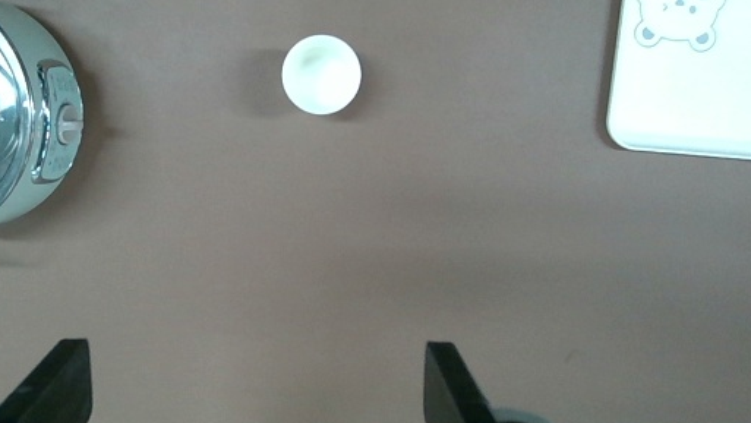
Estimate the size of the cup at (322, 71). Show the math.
True size ≈ 7.9 cm
Opposite edges: (322, 34), (322, 114)
Size in pixels = 114 − 34 = 80 px
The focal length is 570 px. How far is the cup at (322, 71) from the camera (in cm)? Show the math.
Depth = focal length × true size ÷ size in pixels = 570 × 7.9 ÷ 80 = 56.3 cm
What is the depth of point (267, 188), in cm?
65.0
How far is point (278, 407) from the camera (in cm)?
67.4
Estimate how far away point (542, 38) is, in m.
0.636
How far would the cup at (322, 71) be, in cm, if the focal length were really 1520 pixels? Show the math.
Depth = focal length × true size ÷ size in pixels = 1520 × 7.9 ÷ 80 = 150.1 cm
